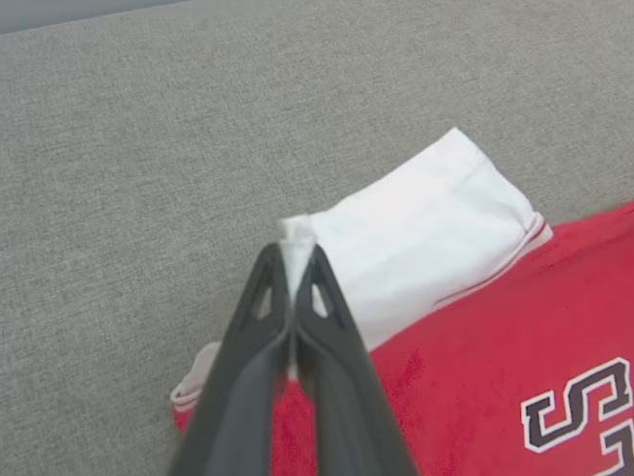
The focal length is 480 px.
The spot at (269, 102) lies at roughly 25.9 centimeters from the camera.
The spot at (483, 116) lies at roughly 29.1 centimeters from the camera.
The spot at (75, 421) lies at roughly 17.7 centimeters from the camera.
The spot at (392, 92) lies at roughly 28.3 centimeters from the camera.
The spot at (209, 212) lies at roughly 22.3 centimeters from the camera.
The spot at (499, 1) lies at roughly 35.6 centimeters from the camera.
